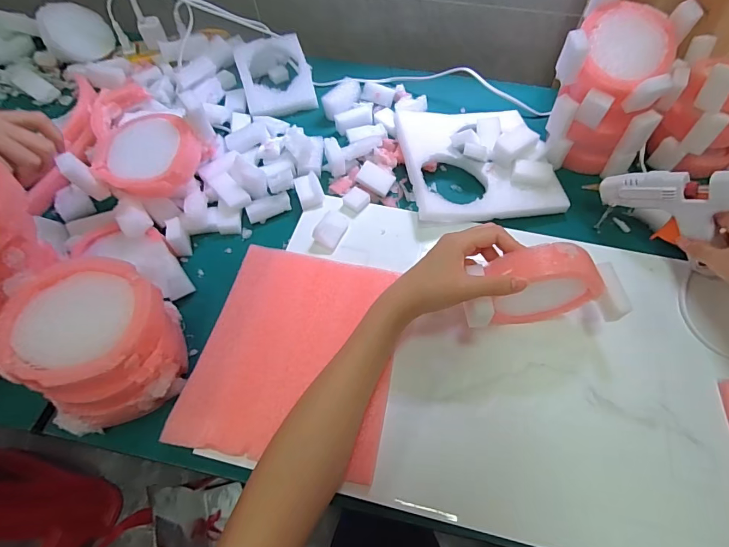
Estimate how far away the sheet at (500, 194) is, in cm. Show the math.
Endpoints: (396, 112), (568, 208)
True size ≈ 24.2 cm
Apparent size = sqrt((568 - 396)^2 + (208 - 112)^2) = 197 px
Focal length ≈ 410 px
Distance from the camera = focal length * true size / apparent size = 410 * 24.2 / 197 = 50.4 cm
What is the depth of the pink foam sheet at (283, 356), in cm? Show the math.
Endpoints: (165, 420), (376, 461)
True size ≈ 20.0 cm
Apparent size = sqrt((376 - 165)^2 + (461 - 420)^2) = 215 px
Distance from the camera = focal length * true size / apparent size = 410 * 20.0 / 215 = 38.1 cm
